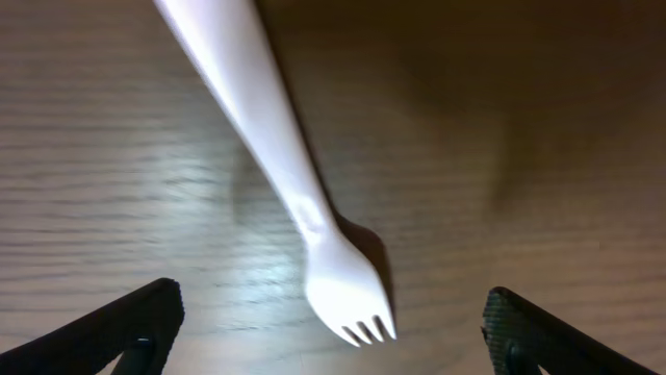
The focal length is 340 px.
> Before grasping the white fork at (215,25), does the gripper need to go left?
yes
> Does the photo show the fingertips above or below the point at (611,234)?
below
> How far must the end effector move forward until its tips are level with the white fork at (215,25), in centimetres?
2.9
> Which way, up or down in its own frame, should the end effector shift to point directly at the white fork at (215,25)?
up
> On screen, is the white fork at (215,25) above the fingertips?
yes
